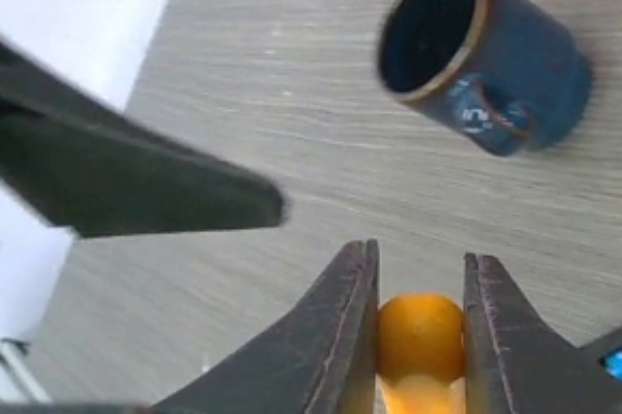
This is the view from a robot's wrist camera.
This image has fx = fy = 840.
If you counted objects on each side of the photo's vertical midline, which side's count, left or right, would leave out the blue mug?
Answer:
left
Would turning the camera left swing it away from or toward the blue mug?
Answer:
away from
